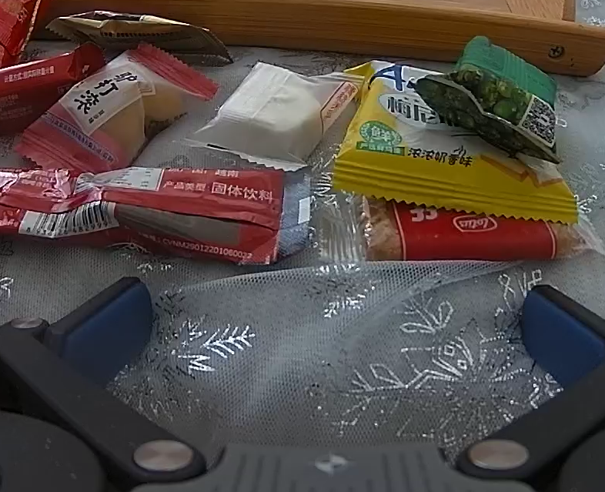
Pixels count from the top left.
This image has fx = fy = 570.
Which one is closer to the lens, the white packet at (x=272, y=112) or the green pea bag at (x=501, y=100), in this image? the green pea bag
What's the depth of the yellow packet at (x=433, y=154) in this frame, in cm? 16.7 cm
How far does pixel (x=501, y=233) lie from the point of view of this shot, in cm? 15.7 cm
